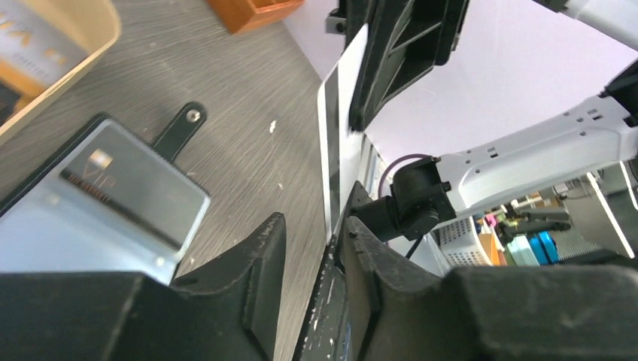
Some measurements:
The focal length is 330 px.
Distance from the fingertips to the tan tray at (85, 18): 229 mm.
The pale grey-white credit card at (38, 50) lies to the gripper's left.
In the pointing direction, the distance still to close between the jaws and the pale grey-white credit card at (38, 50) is 114 mm.
